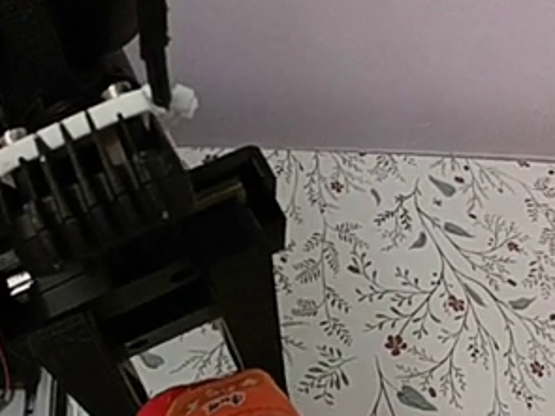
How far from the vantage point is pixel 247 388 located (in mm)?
143

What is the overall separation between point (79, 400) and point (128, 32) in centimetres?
11.9

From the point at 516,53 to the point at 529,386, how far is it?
14.54 inches

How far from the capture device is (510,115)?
725 millimetres

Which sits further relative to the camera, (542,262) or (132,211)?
(542,262)

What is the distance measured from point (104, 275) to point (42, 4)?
0.083 meters

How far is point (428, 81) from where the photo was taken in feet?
2.215

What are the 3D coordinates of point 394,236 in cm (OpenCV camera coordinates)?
(10.6, 2.5, 57.8)

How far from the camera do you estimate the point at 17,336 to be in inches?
7.15

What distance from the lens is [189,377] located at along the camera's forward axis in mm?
448

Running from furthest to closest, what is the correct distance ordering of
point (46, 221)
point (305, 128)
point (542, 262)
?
point (305, 128) > point (542, 262) > point (46, 221)

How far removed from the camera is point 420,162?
0.663 meters

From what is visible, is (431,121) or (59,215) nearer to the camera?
(59,215)

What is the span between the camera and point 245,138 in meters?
0.696

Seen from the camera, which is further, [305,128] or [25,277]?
[305,128]

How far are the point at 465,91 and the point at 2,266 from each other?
607 mm

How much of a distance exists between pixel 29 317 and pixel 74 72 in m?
0.084

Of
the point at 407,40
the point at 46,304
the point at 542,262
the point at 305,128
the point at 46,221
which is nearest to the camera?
the point at 46,221

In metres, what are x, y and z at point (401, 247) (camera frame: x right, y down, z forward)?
(0.112, 0.035, 0.570)

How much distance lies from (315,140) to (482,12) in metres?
0.231

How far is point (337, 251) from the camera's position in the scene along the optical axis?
556mm

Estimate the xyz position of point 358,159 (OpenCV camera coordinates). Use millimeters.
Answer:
(82, -50, 651)

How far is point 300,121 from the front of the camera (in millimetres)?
689
